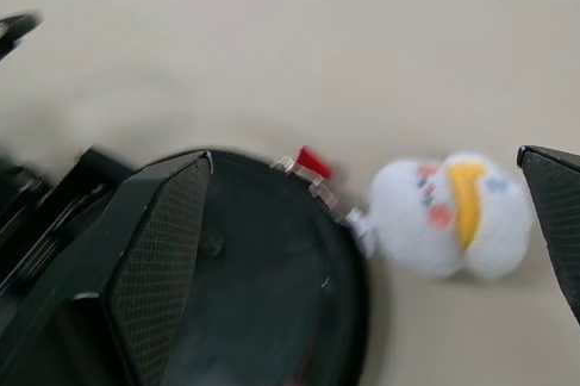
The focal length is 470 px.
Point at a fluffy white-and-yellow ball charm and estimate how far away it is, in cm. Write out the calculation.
Pixel: (455, 215)
Endpoints: (438, 277), (443, 161)
Size in the image = sqrt((443 - 438)^2 + (277 - 161)^2) = 116 px
Physical size: about 4.7 cm
Distance from the camera = focal length * physical size / size in the image = 470 * 4.7 / 116 = 19.0 cm
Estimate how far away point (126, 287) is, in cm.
6.3
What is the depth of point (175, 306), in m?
0.078
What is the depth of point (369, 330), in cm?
20.9
